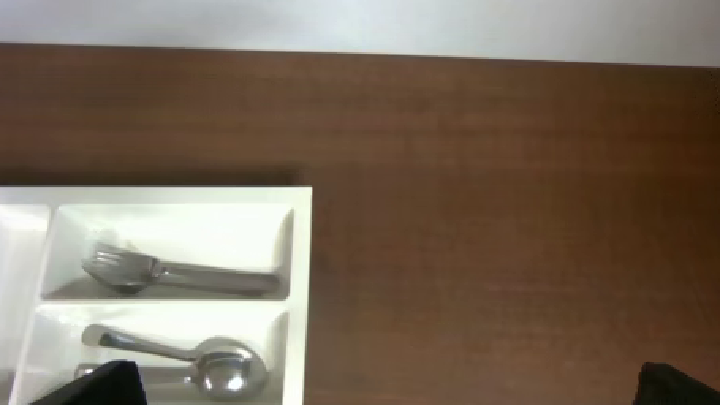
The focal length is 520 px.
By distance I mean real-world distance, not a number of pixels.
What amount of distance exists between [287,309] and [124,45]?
41.5 cm

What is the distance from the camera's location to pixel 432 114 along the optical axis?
611mm

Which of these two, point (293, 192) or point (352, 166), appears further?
point (352, 166)

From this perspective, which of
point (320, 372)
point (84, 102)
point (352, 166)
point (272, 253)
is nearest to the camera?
point (320, 372)

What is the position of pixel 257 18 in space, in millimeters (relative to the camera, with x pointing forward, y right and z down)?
(598, -118, -213)

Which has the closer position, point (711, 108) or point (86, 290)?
point (86, 290)

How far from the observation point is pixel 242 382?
50.4cm

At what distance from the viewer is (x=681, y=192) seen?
56.6cm

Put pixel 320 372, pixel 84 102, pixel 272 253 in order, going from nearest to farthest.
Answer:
pixel 320 372, pixel 272 253, pixel 84 102

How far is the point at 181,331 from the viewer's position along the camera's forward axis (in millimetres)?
525

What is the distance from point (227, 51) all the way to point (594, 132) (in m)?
0.46

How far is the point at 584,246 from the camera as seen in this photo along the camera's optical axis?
1.796 ft

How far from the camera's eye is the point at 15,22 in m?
0.63

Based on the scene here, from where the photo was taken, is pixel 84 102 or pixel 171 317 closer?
pixel 171 317

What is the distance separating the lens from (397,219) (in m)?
0.57

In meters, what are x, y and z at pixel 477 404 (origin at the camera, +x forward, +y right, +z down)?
(0.496, 0.114, 0.197)

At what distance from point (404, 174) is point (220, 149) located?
21.5 cm

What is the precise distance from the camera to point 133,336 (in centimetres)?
52.5

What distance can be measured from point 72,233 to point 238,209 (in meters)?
0.17

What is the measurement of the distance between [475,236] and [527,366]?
142 mm

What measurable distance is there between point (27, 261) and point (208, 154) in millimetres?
220

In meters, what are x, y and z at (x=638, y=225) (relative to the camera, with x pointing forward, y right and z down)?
(0.554, 0.309, 0.025)

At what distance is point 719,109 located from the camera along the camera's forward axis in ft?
1.97
